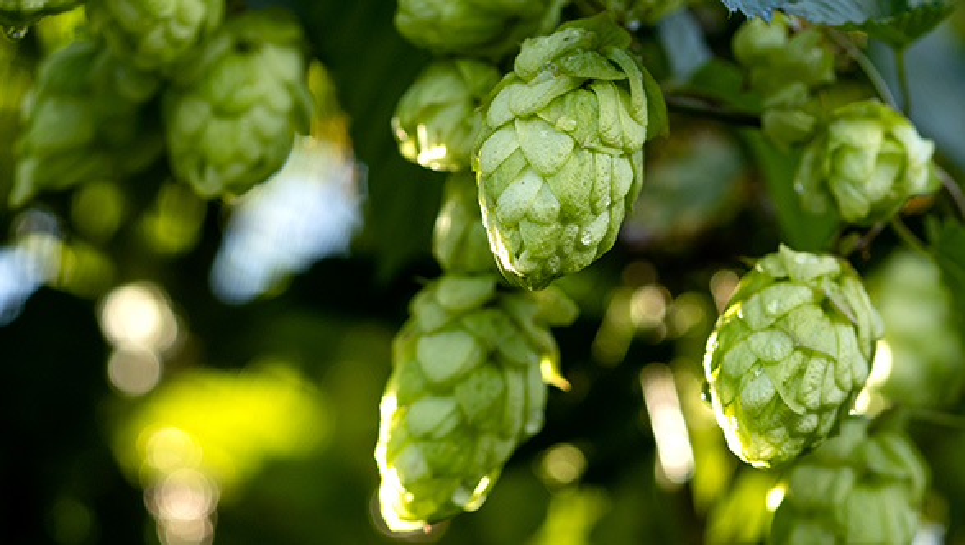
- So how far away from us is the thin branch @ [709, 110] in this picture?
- 11.3 in or so.
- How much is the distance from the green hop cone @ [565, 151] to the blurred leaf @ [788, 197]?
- My estimate is 4.3 in.
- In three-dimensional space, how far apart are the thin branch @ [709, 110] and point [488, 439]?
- Somewhere around 2.6 in.
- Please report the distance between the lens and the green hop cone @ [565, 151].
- 9.2 in.
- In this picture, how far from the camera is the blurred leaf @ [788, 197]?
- Depth: 13.1 in.
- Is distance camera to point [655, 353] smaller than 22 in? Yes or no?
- yes
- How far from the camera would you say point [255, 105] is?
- It's 11.1 in away.
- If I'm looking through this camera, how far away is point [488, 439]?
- 10.5 in or so.
